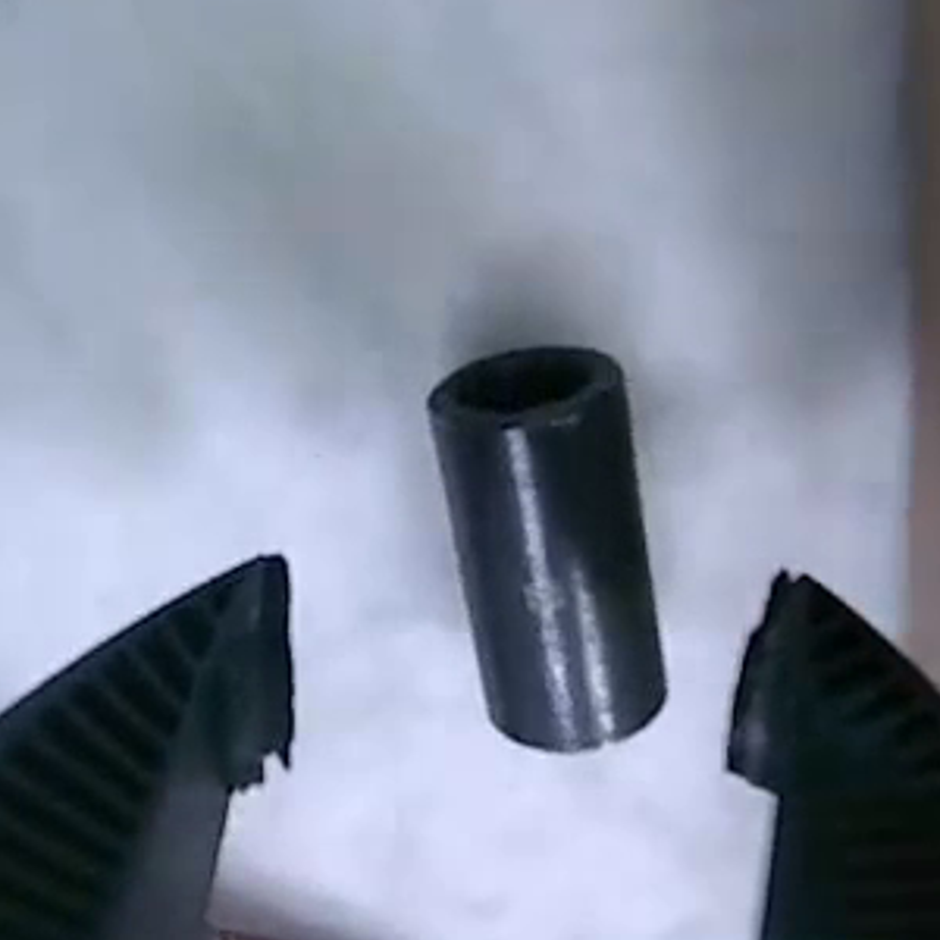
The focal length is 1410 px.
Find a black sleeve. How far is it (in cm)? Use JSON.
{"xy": [540, 546], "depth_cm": 12.2}
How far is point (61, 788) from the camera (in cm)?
9.7
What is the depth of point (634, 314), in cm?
13.5
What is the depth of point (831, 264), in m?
0.135
